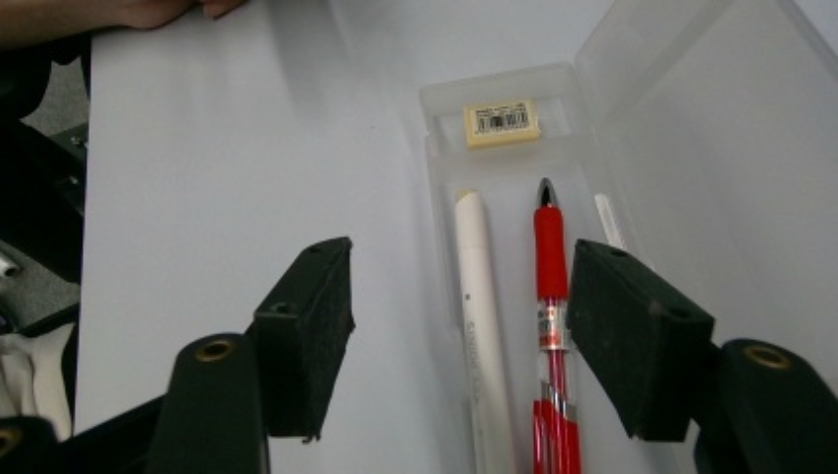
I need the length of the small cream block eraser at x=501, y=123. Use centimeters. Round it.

I'd say 3 cm.

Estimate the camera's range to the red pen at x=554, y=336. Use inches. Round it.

Its depth is about 6 in.

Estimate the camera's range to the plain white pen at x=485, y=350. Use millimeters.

Looks like 156 mm.

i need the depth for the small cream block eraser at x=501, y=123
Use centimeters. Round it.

It's roughly 19 cm from the lens.

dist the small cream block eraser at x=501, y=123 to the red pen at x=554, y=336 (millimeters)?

Best guess: 97 mm.

